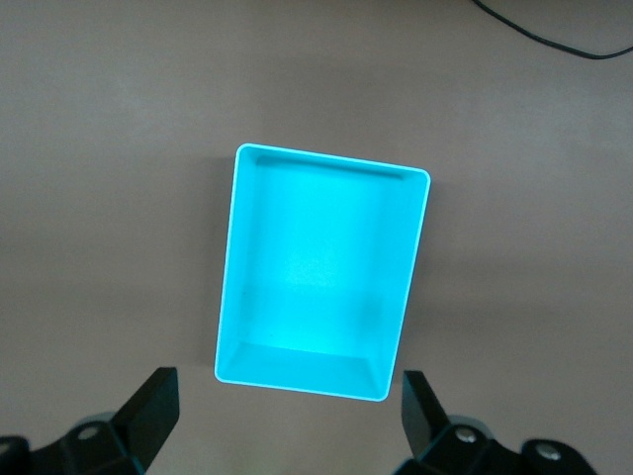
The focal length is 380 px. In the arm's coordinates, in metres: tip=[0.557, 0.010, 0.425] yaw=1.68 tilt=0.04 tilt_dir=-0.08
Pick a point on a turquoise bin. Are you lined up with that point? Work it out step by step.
Turquoise bin: pixel (326, 227)
Going straight down, the gripper lands at: (311, 234)
Offset right in the picture ≈ 0.023 m
Offset up in the picture ≈ 0.012 m
Picture right, in the arm's axes = (cos(yaw), sin(yaw)) = (cos(1.68), sin(1.68)) = (-0.109, 0.994)
Picture up, in the arm's axes = (-sin(yaw), cos(yaw)) = (-0.994, -0.109)
Move = offset right × picture right + offset up × picture up = 0.023 × (-0.109, 0.994) + 0.012 × (-0.994, -0.109) = (-0.014, 0.022) m
Goal = tip + move = (0.557, 0.010) + (-0.014, 0.022) = (0.543, 0.032) m
Length of the move = √((-0.014)² + 0.022²) = 0.026 m
Lined up (within 0.02 m)? 0.026 ≥ 0.02, so no
